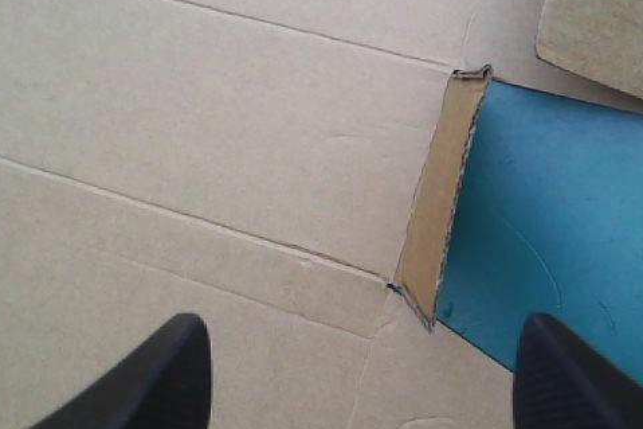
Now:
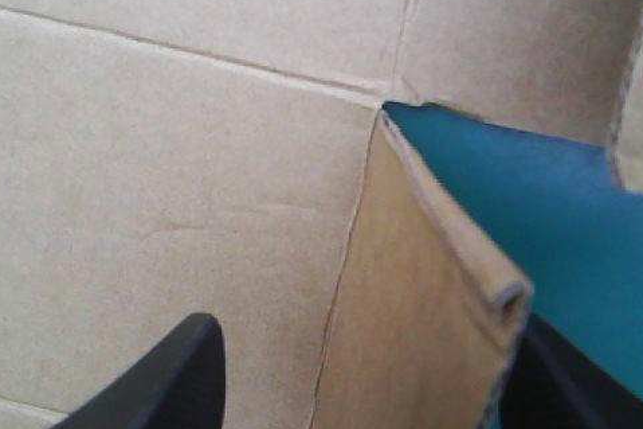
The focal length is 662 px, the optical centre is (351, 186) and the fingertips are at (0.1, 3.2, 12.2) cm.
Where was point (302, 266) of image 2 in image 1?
[405, 157]
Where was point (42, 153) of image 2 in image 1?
[275, 94]
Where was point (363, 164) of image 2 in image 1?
[441, 102]
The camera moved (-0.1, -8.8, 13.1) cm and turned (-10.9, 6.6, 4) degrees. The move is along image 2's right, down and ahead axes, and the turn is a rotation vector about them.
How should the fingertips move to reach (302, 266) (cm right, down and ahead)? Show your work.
Match in image 1: (405, 157)
Lens distortion: small
Without the rotation = (405, 157) rotated by (10.9, -6.6, -4) degrees = (322, 27)
Parallax in y = 27 − 266 = -239 px
Pixels from centre = 27 − 186 = -159 px
Depth = (focal length × move down − pixels from centre × move ahead) / parallax = (662 × (-8.8) − (-159) × 13.1) / (-239) = (-5825.6 − (-2082.9)) / (-239) = -3742.7 / (-239) = 15.7 cm
Right of the camera = (x − centre x) × depth / focal length = (302 − 351) × 15.7 / 662 = -1.2 cm
Down from the camera = (y − centre y) × depth / focal length = (266 − 186) × 15.7 / 662 = 1.9 cm
Offset = (right, down, depth) − fingertips = (-1.2, 1.9, 15.7) − (0.1, 3.2, 12.2) = (-1.3, -1.3, 3.5) cm
Would the fingertips close on that exact spot? no
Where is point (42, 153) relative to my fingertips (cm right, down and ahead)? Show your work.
Match in image 1: (275, 94)
Lens distortion: small
Without the rotation = (275, 94) rotated by (10.9, -6.6, -4) degrees = (179, -34)
Parallax in y = -34 − 153 = -187 px
Pixels from centre = -34 − 186 = -220 px
Depth = (focal length × move down − pixels from centre × move ahead) / parallax = (662 × (-8.8) − (-220) × 13.1) / (-187) = (-5825.6 − (-2882)) / (-187) = -2943.6 / (-187) = 15.7 cm
Right of the camera = (x − centre x) × depth / focal length = (42 − 351) × 15.7 / 662 = -7.3 cm
Down from the camera = (y − centre y) × depth / focal length = (153 − 186) × 15.7 / 662 = -0.8 cm
Offset = (right, down, depth) − fingertips = (-7.3, -0.8, 15.7) − (0.1, 3.2, 12.2) = (-7.4, -4.0, 3.5) cm
Would the fingertips close on that exact spot? no
